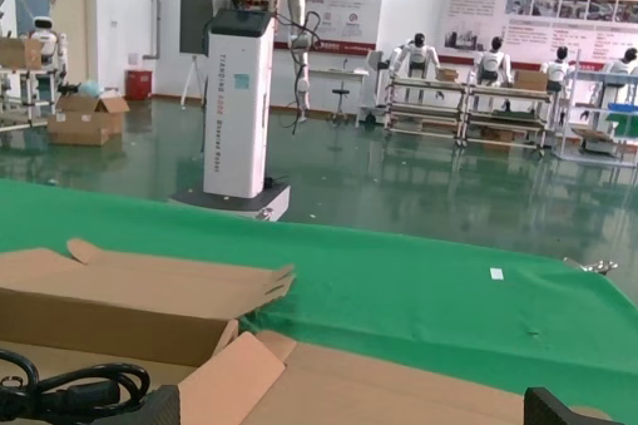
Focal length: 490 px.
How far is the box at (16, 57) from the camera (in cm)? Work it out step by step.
True span ≈ 28.7 cm
Edges: (16, 38), (16, 69)
Span in pixels = 69 - 38 = 31 px
Depth = focal length * true span / span in pixels = 490 * 28.7 / 31 = 453.6 cm
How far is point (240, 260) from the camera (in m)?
0.691
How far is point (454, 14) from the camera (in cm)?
615.6
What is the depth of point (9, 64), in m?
4.590
